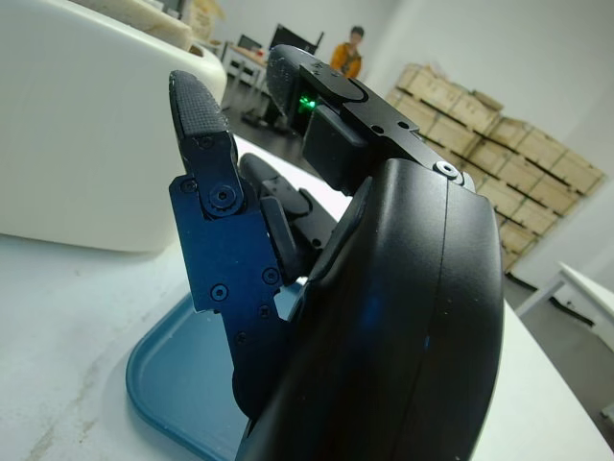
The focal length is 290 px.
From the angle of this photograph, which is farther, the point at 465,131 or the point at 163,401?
the point at 465,131

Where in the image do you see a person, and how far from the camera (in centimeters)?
(350, 53), 306.8 centimeters

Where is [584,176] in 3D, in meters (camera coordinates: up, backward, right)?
(0.440, -2.516, 2.580)

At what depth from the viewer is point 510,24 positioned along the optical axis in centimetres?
248.3

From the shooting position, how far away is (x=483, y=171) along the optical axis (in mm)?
2727

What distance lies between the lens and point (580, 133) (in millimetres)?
2557

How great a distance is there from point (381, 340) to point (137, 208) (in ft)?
0.704

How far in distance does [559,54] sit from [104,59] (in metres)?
3.625

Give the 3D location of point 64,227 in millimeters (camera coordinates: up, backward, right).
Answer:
(-1, -207, -167)

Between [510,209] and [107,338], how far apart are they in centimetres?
338.1

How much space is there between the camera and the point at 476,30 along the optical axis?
2575 mm

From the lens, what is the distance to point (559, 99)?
2548 millimetres

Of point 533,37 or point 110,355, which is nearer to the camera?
point 110,355

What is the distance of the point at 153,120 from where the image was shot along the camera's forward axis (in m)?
0.184

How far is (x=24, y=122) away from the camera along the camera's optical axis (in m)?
0.163

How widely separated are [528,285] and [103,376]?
3.853 meters

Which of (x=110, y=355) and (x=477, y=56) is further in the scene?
(x=477, y=56)

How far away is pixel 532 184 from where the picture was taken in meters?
2.635
